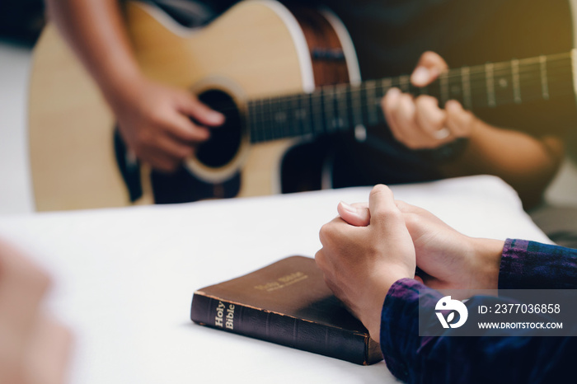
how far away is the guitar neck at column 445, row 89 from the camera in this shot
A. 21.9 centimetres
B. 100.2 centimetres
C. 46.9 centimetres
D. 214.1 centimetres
B
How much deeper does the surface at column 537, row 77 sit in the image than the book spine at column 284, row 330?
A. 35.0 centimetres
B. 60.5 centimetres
A
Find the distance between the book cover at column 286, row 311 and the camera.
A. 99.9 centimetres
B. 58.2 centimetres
B
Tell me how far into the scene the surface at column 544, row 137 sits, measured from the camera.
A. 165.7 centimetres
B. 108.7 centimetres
B
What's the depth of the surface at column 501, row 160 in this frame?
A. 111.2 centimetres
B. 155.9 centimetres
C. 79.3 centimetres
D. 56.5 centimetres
A
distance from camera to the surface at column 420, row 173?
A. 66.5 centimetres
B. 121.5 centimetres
B
